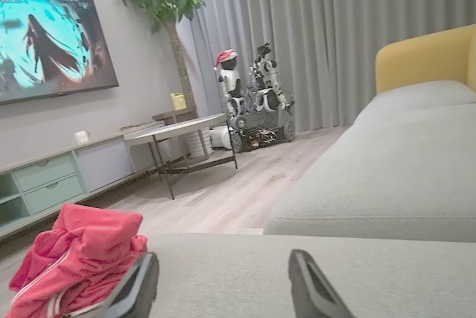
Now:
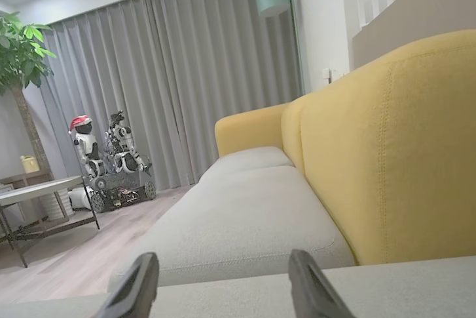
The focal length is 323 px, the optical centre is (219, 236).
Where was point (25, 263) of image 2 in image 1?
[172, 195]
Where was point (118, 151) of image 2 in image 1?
[261, 87]
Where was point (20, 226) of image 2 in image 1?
[168, 161]
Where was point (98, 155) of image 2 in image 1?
[240, 92]
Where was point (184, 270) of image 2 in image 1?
[360, 221]
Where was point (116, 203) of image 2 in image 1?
[254, 144]
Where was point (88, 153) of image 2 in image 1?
[231, 90]
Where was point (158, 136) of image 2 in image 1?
[304, 70]
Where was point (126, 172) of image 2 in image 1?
[267, 111]
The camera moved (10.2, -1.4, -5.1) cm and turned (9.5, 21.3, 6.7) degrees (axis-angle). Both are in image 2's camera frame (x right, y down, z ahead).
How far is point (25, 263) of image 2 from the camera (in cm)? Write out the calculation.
Match in image 1: (172, 195)
Lens distortion: small
Corrected for the turn = (172, 195) rotated by (-9.5, -21.3, -6.7) degrees = (34, 262)
Disparity in x = 34 - 25 = 9 px, too small to triangulate
Depth by eye ≈ 204.1 cm
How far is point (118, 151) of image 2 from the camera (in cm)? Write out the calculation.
Match in image 1: (261, 87)
Lens distortion: small
Corrected for the turn = (261, 87) rotated by (-9.5, -21.3, -6.7) degrees = (126, 148)
Disparity in x = 126 - 118 = 8 px, too small to triangulate
Depth by eye ≈ 347.5 cm
